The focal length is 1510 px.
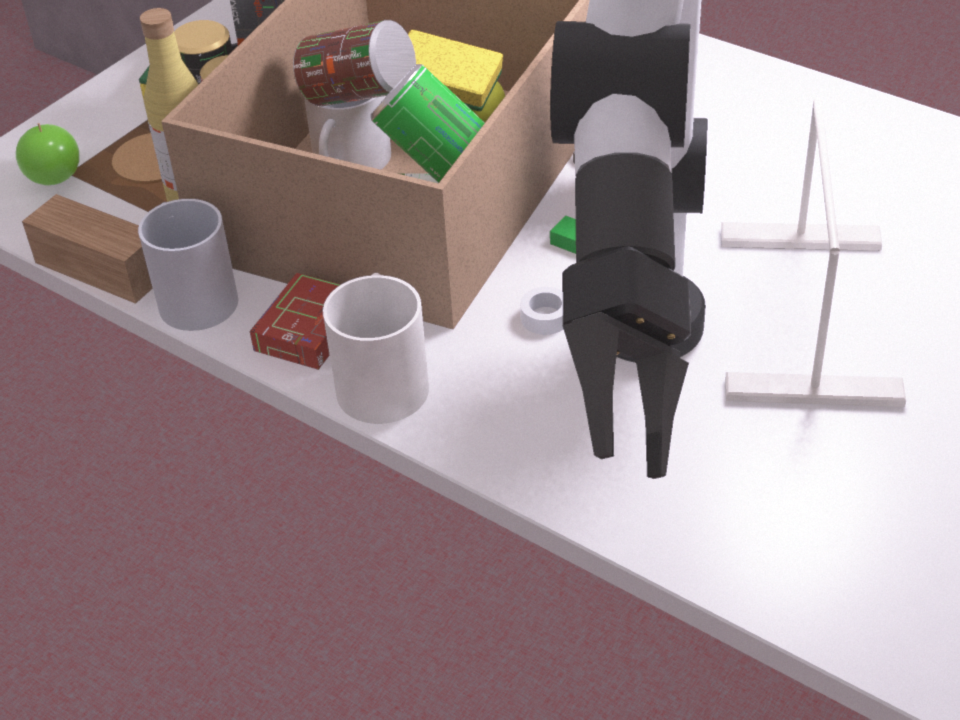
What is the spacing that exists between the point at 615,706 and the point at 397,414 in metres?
0.82

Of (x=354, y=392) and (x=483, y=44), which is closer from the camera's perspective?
(x=354, y=392)

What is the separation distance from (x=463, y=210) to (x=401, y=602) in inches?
35.99

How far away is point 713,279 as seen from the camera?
4.949ft

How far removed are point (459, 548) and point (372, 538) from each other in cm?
13.3

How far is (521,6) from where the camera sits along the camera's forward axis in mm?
1676

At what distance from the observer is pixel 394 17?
176.3cm

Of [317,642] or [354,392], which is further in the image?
[317,642]

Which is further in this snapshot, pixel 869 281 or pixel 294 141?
pixel 294 141

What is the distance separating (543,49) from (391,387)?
398 millimetres

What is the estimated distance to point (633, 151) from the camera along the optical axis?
0.98m

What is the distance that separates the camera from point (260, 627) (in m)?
2.16

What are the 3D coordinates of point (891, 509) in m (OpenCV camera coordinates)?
(0.349, 0.127, 1.283)

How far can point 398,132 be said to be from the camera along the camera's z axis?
4.788 ft

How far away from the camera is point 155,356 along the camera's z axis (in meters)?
2.59

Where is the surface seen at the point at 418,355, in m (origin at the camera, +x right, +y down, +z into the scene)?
(-0.055, -0.004, 1.358)

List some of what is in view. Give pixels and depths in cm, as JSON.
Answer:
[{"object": "box", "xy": [296, 323], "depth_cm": 144.8}, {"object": "can", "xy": [352, 63], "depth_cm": 151.8}]

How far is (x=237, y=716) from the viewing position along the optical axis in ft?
6.74
